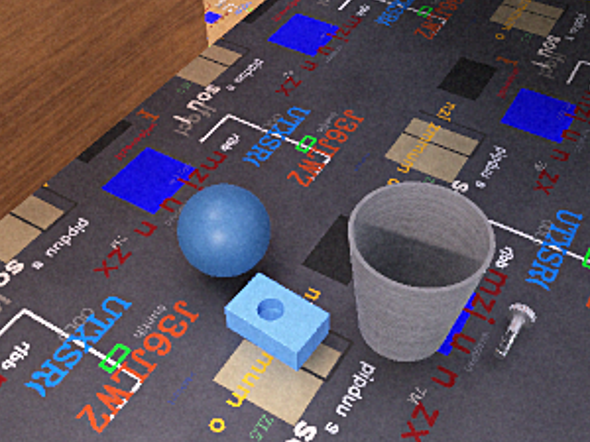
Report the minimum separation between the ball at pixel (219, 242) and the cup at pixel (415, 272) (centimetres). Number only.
6.9
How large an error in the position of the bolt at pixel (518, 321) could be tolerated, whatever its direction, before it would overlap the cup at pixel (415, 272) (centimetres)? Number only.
3.1
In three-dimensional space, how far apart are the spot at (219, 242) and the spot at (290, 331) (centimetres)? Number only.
7.6
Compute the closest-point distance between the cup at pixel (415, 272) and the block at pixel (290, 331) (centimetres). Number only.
1.9
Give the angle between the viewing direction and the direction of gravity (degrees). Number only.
42
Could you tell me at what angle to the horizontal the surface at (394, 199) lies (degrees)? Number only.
81
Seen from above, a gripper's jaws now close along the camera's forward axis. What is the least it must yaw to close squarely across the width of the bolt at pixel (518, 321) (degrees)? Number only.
56
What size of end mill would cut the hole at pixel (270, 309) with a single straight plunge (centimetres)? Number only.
1.9
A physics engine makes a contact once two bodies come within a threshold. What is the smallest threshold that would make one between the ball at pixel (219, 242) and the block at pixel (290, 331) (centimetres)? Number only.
0.7
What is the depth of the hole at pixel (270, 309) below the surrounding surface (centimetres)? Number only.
1.2
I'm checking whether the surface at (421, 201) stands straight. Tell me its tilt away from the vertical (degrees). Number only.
8
